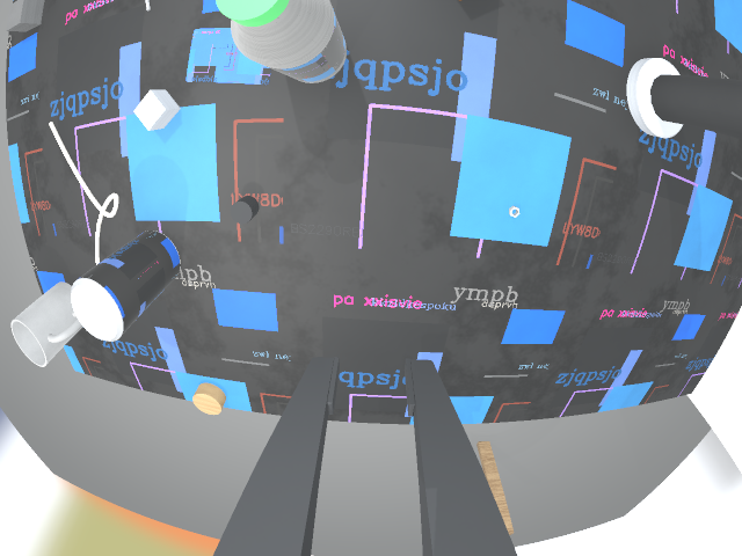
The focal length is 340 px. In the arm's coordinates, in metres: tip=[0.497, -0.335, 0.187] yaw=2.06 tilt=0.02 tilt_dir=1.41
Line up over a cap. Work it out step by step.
Cap: at (245, 210)
Spot straight below the gripper: (372, 182)
Error right in the image ≈ -0.115 m
Error up in the image ≈ -0.020 m
Image right, in the arm's axes = (cos(yaw), sin(yaw)) = (cos(2.06), sin(2.06)) = (-0.470, 0.883)
Image up, in the arm's axes = (-sin(yaw), cos(yaw)) = (-0.883, -0.470)
Move = error right * image right + error up * image up = -0.115 * (-0.470, 0.883) + (-0.020) * (-0.883, -0.470) = (0.072, -0.092) m
Goal = tip + move = (0.497, -0.335) + (0.072, -0.092) = (0.569, -0.427) m
Length of the move = sqrt(0.072^2 + (-0.092)^2) = 0.117 m
Lined up to begin with (within 0.02 m)? 0.117 >= 0.02, so no
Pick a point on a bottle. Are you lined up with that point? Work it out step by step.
Bottle: at (289, 36)
Spot straight below the gripper: (372, 182)
Error right in the image ≈ -0.043 m
Error up in the image ≈ 0.103 m
Image right, in the arm's axes = (cos(yaw), sin(yaw)) = (cos(2.06), sin(2.06)) = (-0.470, 0.883)
Image up, in the arm's axes = (-sin(yaw), cos(yaw)) = (-0.883, -0.470)
Move = error right * image right + error up * image up = -0.043 * (-0.470, 0.883) + 0.103 * (-0.883, -0.470) = (-0.071, -0.086) m
Goal = tip + move = (0.497, -0.335) + (-0.071, -0.086) = (0.426, -0.421) m
Length of the move = sqrt((-0.071)^2 + (-0.086)^2) = 0.112 m
Lined up (within 0.02 m)? 0.112 >= 0.02, so no
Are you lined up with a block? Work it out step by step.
Block: at (157, 109)
Spot straight below the gripper: (372, 182)
Error right in the image ≈ -0.195 m
Error up in the image ≈ 0.083 m
Image right, in the arm's axes = (cos(yaw), sin(yaw)) = (cos(2.06), sin(2.06)) = (-0.470, 0.883)
Image up, in the arm's axes = (-sin(yaw), cos(yaw)) = (-0.883, -0.470)
Move = error right * image right + error up * image up = -0.195 * (-0.470, 0.883) + 0.083 * (-0.883, -0.470) = (0.018, -0.211) m
Goal = tip + move = (0.497, -0.335) + (0.018, -0.211) = (0.515, -0.546) m
Length of the move = sqrt(0.018^2 + (-0.211)^2) = 0.212 m
Lined up (within 0.02 m)? 0.212 >= 0.02, so no
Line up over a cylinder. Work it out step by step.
Cylinder: at (209, 399)
Spot straight below the gripper: (372, 182)
Error right in the image ≈ -0.218 m
Error up in the image ≈ -0.279 m
Image right, in the arm's axes = (cos(yaw), sin(yaw)) = (cos(2.06), sin(2.06)) = (-0.470, 0.883)
Image up, in the arm's axes = (-sin(yaw), cos(yaw)) = (-0.883, -0.470)
Move = error right * image right + error up * image up = -0.218 * (-0.470, 0.883) + (-0.279) * (-0.883, -0.470) = (0.349, -0.061) m
Goal = tip + move = (0.497, -0.335) + (0.349, -0.061) = (0.846, -0.396) m
Length of the move = sqrt(0.349^2 + (-0.061)^2) = 0.354 m
Lined up to begin with (within 0.02 m)? 0.354 >= 0.02, so no
